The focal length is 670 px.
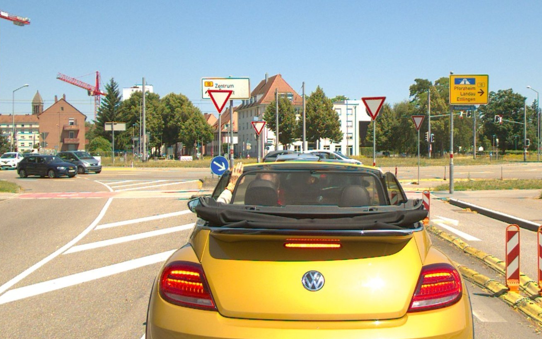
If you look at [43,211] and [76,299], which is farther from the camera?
[43,211]

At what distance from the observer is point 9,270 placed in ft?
30.9

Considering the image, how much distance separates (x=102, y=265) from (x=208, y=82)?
16.5 metres

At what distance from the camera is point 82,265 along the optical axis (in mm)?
9468

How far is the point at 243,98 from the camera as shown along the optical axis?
25.6 metres

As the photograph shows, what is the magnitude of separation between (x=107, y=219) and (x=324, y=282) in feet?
45.7

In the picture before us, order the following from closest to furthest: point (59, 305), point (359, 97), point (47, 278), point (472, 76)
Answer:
point (59, 305)
point (47, 278)
point (359, 97)
point (472, 76)

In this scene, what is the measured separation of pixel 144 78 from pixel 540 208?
5880 cm

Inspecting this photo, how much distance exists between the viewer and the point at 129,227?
14477mm

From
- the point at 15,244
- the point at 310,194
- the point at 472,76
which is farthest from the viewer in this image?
the point at 472,76

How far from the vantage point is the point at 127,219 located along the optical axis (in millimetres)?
16356

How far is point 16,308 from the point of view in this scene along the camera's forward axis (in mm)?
6988

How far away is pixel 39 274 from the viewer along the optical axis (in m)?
9.01

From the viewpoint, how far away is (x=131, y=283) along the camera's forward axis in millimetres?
8049

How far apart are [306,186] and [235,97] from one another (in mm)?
21179

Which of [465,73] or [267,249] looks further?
[465,73]

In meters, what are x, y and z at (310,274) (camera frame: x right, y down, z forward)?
(0.19, 0.50, 3.30)

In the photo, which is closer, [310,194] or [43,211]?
[310,194]

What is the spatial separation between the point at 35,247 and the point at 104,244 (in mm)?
1120

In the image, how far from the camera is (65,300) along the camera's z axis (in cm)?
720

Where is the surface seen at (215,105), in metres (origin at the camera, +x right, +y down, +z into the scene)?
(-1.72, -1.90, 20.96)

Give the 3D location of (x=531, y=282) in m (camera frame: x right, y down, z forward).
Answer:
(3.07, 1.26, 7.73)

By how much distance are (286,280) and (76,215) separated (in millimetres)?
15619
